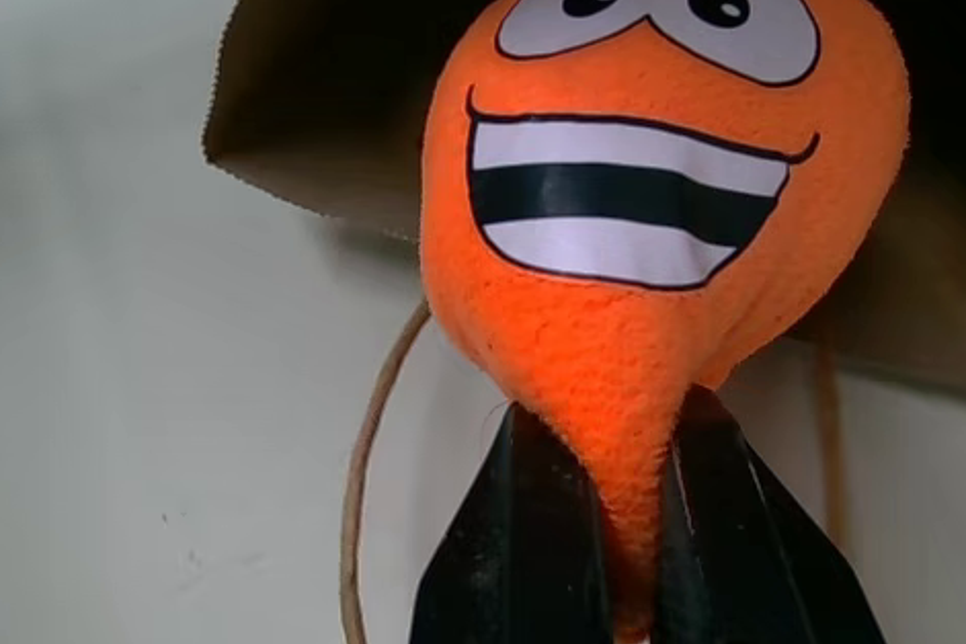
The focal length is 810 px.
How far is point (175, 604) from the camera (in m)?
0.17
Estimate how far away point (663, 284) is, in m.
0.08
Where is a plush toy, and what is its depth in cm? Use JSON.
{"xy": [669, 122], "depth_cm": 9.0}
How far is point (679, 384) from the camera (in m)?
0.08
